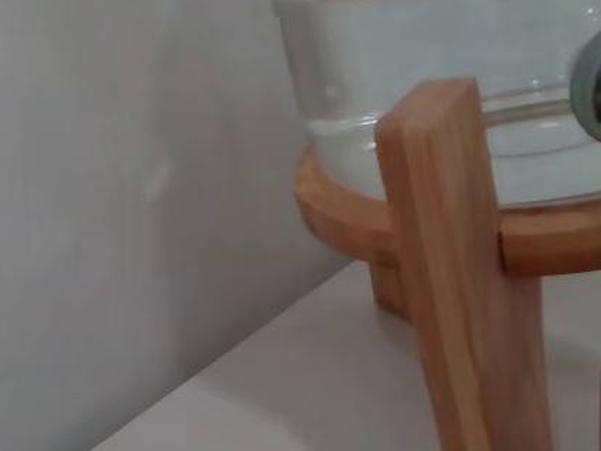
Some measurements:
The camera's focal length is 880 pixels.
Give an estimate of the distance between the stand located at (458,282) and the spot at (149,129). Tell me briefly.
Somewhere around 0.198 m.
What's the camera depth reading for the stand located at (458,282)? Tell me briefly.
I'd say 0.207 m.
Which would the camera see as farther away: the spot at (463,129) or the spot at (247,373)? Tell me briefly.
The spot at (247,373) sits farther back.
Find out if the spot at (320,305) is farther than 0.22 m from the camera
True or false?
true
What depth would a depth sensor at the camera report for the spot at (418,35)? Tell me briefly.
Around 0.235 m.
